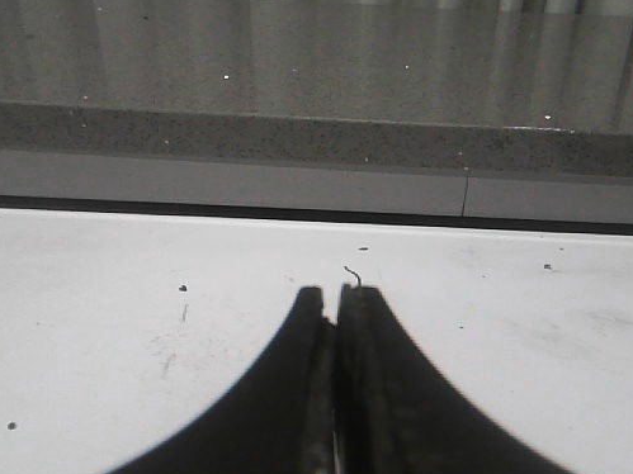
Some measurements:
I'd like the distance from the camera to the spot at <379, 332>. Tell me briefly.
Its depth is about 100 mm.

please estimate depth for the spot at <523, 112>
Tell me briefly.
About 526 mm.

Checking: how far is the spot at <114, 145> from my camera right now? Tell me briefly.
Somewhere near 520 mm.

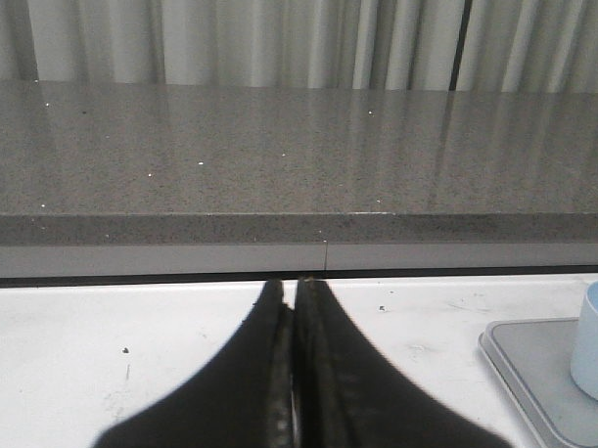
I'd like the distance from the camera to the spot at <309, 253>. Tell me briefly.
Its depth is about 586 mm.

please estimate depth for the spot at <501, 245>
Tell me briefly.
About 605 mm.

Checking: how far is the spot at <187, 156> from my camera right now? Tell me briefly.
Somewhere near 697 mm.

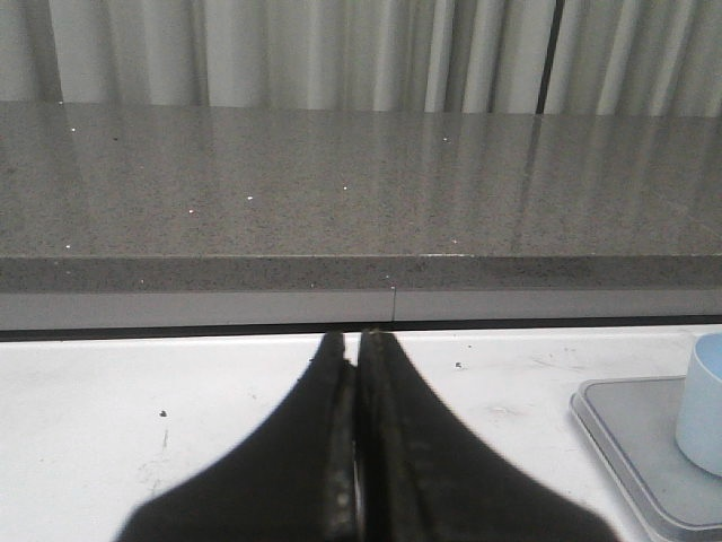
I'd like the distance from the camera to the spot at <147, 408>. Tell me briefly.
Its depth is about 485 mm.

please estimate depth for the spot at <588, 356>
Tell me briefly.
About 575 mm.

Checking: how far is the spot at <97, 31> from my camera right now? Tell me briefly.
Somewhere near 1025 mm.

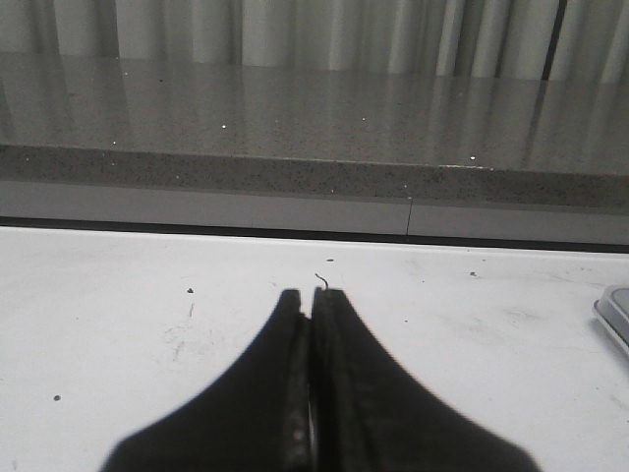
I'd like the distance from the camera to the spot at <486, 249>. Tell me briefly.
Its depth is about 539 mm.

please estimate depth for the spot at <239, 333>
Tell me briefly.
About 389 mm.

Checking: how far is the spot at <7, 380> from my camera right now? Tell me briefly.
Somewhere near 334 mm.

